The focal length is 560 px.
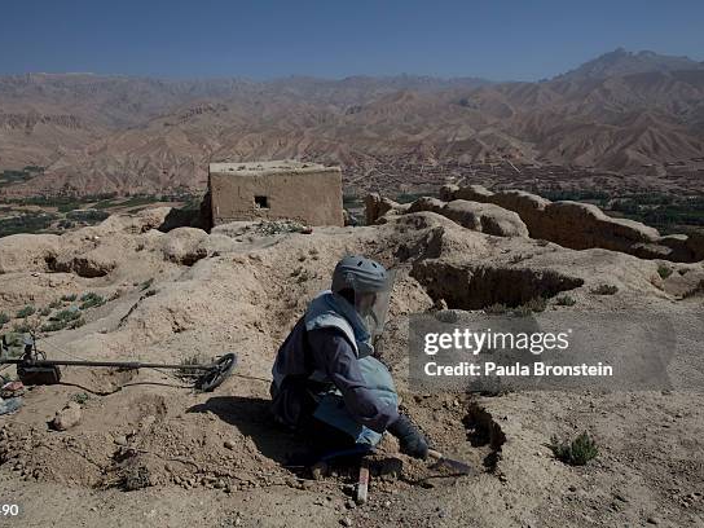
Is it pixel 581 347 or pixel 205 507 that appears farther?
pixel 581 347

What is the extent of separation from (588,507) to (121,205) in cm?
6321

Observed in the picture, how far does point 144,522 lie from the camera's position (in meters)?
3.45

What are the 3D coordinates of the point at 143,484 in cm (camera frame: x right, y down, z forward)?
(-140, 148, 371)

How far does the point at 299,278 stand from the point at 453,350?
406 centimetres

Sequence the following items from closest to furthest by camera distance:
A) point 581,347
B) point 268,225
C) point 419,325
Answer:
point 581,347
point 419,325
point 268,225

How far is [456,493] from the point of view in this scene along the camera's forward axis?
3599 mm

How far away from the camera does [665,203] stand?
46.0 metres

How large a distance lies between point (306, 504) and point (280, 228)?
10.5 metres

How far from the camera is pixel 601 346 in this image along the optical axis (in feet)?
19.5

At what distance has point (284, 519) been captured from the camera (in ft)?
11.3

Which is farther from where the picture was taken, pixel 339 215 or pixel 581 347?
pixel 339 215

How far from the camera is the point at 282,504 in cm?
357

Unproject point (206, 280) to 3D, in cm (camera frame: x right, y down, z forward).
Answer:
(-227, 25, 862)

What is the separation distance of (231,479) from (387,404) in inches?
46.6

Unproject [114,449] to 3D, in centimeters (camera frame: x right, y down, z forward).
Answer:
(-181, 142, 420)

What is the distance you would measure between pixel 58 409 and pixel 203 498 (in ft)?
6.36

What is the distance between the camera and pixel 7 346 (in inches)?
221

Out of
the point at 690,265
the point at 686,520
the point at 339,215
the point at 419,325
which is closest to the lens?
the point at 686,520

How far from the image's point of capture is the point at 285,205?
15.9m

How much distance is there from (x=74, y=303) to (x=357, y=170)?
6924 cm

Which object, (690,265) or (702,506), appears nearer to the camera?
(702,506)

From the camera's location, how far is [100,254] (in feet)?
41.0
